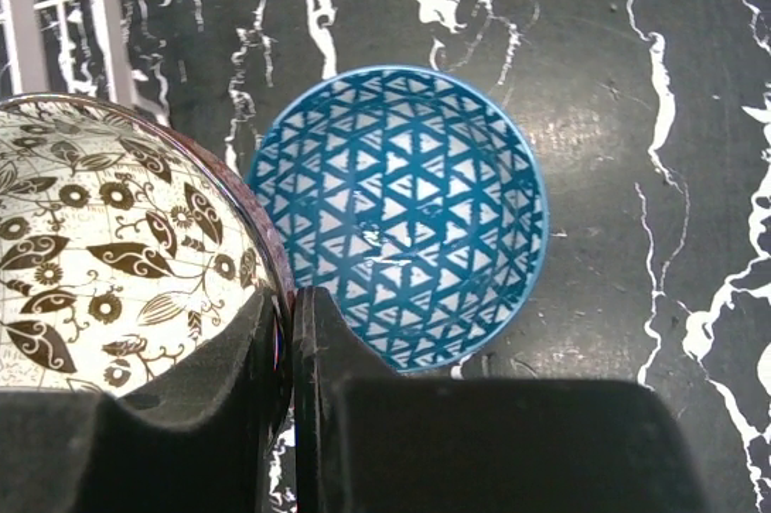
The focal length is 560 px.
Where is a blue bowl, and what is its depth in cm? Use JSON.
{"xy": [398, 185], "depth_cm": 25.5}
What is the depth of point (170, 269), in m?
0.180
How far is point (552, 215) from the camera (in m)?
0.249
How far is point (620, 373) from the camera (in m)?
0.241
